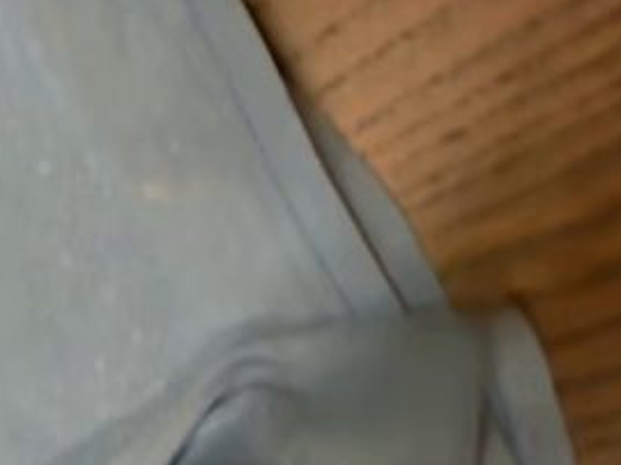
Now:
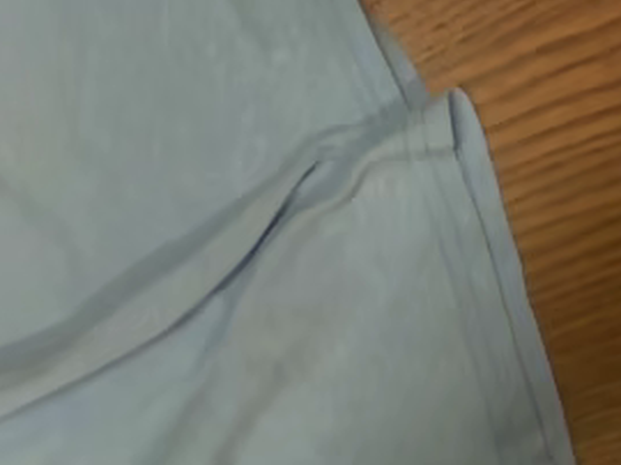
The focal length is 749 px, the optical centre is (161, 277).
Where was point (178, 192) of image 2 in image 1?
[5, 408]
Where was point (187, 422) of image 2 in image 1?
out of view
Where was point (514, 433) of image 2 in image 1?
out of view
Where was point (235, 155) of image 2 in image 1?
[92, 354]
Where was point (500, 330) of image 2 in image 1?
out of view
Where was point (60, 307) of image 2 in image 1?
out of view
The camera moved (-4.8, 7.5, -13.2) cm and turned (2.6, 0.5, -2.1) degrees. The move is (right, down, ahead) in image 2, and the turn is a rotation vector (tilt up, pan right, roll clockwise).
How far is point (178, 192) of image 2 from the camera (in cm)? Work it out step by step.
Same point in image 1: (5, 408)
Lens distortion: small
With the camera's turn undone = (5, 408) rotated by (-2.6, -0.5, 2.1) degrees = (-9, 438)
Shift in y = 438 − 192 = 246 px
Pixels from centre = 438 − 277 = 161 px
Depth = (focal length × move down − pixels from centre × move ahead) ÷ shift = (749 × 7.5 − 161 × (-13.2)) ÷ 246 = (5617.5 − (-2125.2)) ÷ 246 = 7742.7 ÷ 246 = 31.5 cm
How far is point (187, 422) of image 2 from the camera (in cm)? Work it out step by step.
Same point in image 1: out of view, so can't triangulate
Depth by eye ≈ 31.8 cm
